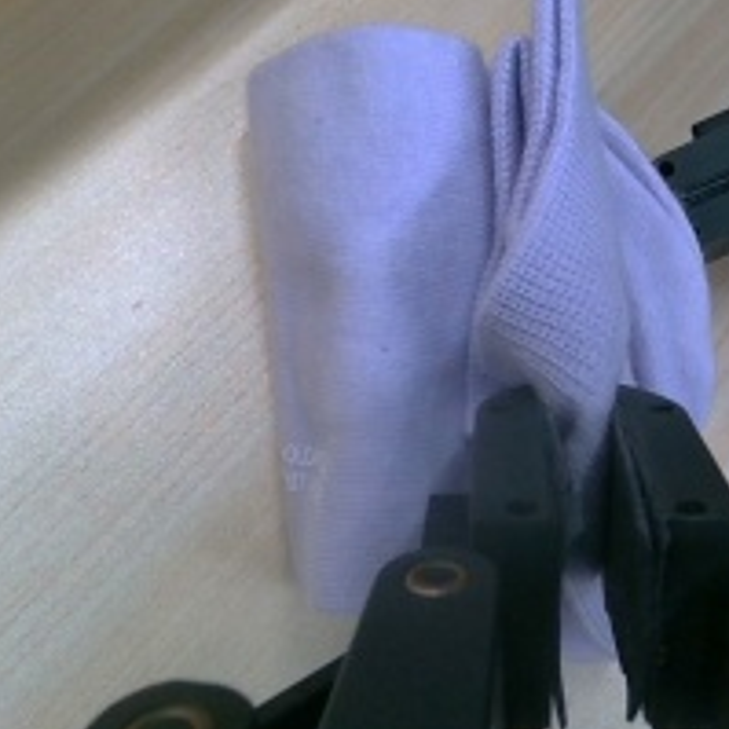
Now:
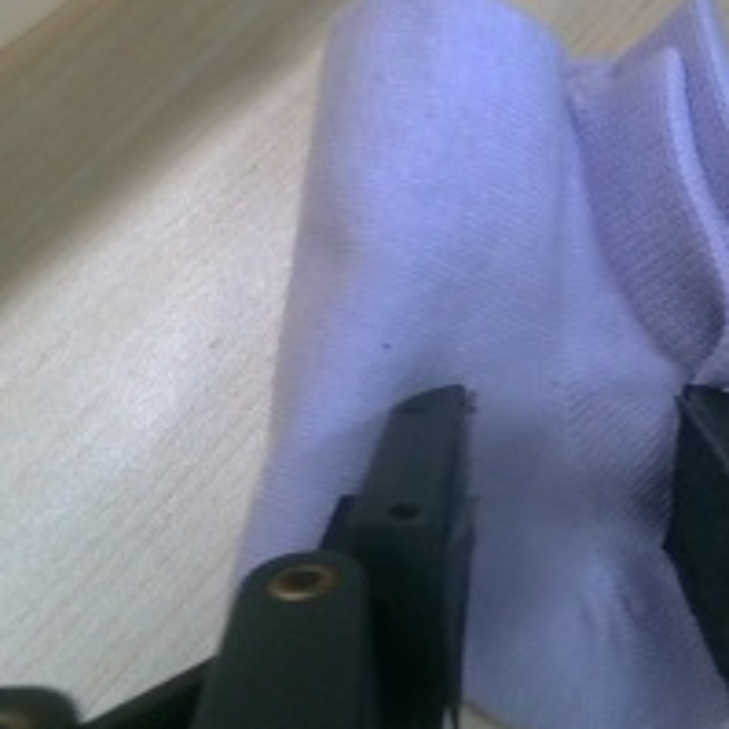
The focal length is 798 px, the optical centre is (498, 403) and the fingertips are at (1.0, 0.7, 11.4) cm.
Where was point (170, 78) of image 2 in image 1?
[103, 57]
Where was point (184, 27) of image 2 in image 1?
[118, 10]
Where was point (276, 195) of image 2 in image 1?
[199, 174]
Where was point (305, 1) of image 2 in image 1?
out of view
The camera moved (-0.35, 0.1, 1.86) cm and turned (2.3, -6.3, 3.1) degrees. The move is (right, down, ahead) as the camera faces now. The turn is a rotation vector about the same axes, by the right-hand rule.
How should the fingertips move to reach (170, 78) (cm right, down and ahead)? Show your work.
Same point in image 1: (103, 57)
Lens distortion: small
Corrected for the turn = (103, 57) rotated by (-2.3, 6.3, -3.1) degrees = (196, 128)
Disparity in y = 128 - 78 = 50 px
Pixels from centre = 128 - 403 = -275 px
Depth = (focal length * move down - pixels from centre * move ahead) / disparity = (798 * 0.1 - (-275) * 1.86) / 50 = (79.8 - (-511.5)) / 50 = 591.3 / 50 = 11.8 cm
Right of the camera = (x - centre x) * depth / focal length = (170 - 498) * 11.8 / 798 = -4.9 cm
Down from the camera = (y - centre y) * depth / focal length = (78 - 403) * 11.8 / 798 = -4.8 cm
Offset = (right, down, depth) - fingertips = (-4.9, -4.8, 11.8) - (1.0, 0.7, 11.4) = (-5.9, -5.5, 0.4) cm
If I closed now, would that point be between the fingertips? no
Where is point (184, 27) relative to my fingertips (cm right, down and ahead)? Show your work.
Same point in image 1: (118, 10)
Lens distortion: small
Corrected for the turn = (118, 10) rotated by (-2.3, 6.3, -3.1) degrees = (208, 83)
Disparity in y = 83 - 27 = 56 px
Pixels from centre = 83 - 403 = -320 px
Depth = (focal length * move down - pixels from centre * move ahead) / disparity = (798 * 0.1 - (-320) * 1.86) / 56 = (79.8 - (-595.2)) / 56 = 675 / 56 = 12.1 cm
Right of the camera = (x - centre x) * depth / focal length = (184 - 498) * 12.1 / 798 = -4.8 cm
Down from the camera = (y - centre y) * depth / focal length = (27 - 403) * 12.1 / 798 = -5.7 cm
Offset = (right, down, depth) - fingertips = (-4.8, -5.7, 12.1) - (1.0, 0.7, 11.4) = (-5.8, -6.4, 0.7) cm
If I closed now, would that point be between the fingertips? no
